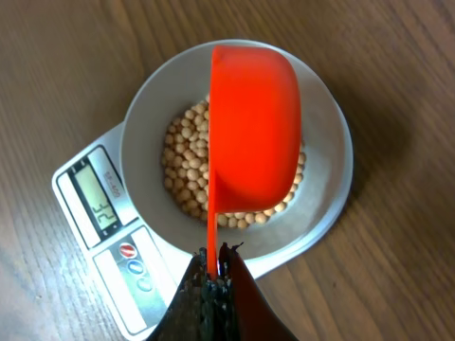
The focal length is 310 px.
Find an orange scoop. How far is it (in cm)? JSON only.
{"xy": [255, 107], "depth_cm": 9.5}
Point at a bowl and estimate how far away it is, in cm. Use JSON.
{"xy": [175, 88], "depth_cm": 18.2}
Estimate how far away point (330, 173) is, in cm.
15.7
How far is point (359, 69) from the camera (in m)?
0.23
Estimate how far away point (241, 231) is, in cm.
18.5
